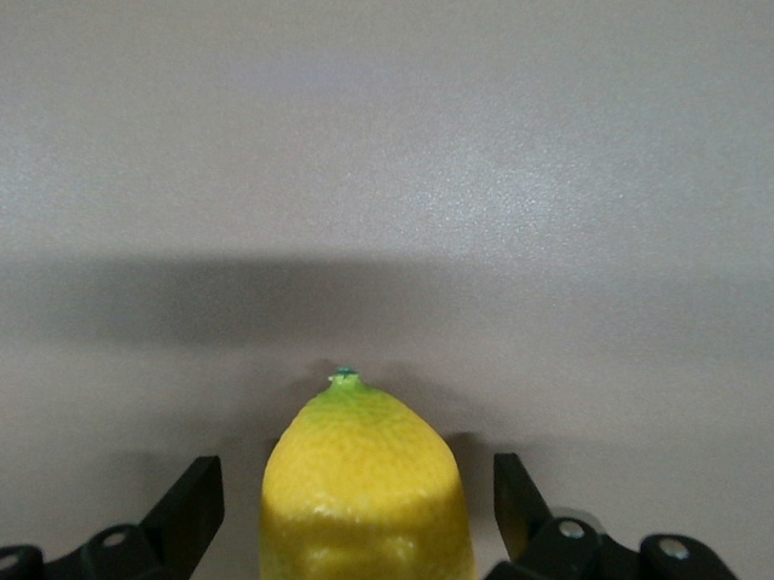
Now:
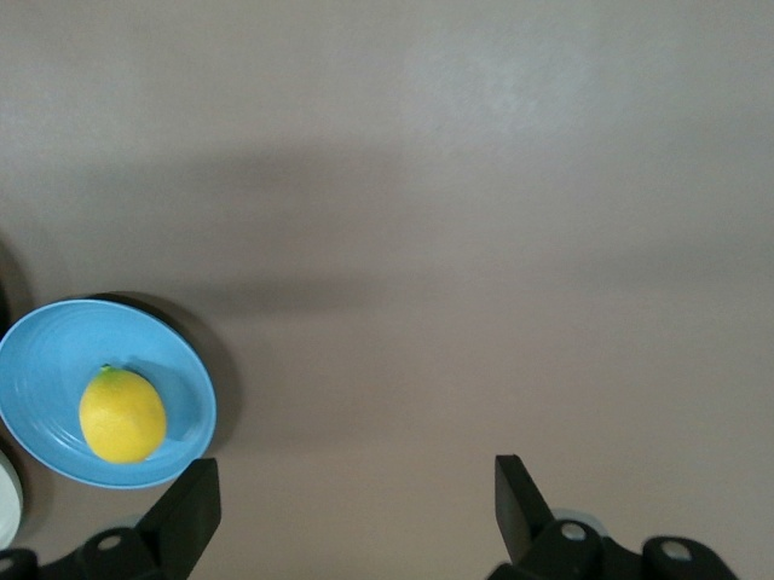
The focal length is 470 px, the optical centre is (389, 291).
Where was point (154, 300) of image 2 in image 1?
out of view
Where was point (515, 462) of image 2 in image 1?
on the gripper
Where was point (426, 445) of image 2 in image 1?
out of view
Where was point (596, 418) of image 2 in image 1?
out of view
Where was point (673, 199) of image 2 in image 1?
[724, 163]
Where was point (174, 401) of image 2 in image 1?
out of view
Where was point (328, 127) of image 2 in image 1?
out of view
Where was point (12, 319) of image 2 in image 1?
out of view
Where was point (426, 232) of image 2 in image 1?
[89, 182]
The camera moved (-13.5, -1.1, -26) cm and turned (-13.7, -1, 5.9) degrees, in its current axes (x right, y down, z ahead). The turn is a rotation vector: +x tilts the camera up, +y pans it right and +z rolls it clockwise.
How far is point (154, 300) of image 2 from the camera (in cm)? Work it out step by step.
Match in image 1: out of view, so can't triangulate
Estimated depth ≈ 42.2 cm
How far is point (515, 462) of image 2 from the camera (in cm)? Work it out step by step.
Match in image 1: it moves with the camera, so can't triangulate
Estimated depth ≈ 14.1 cm
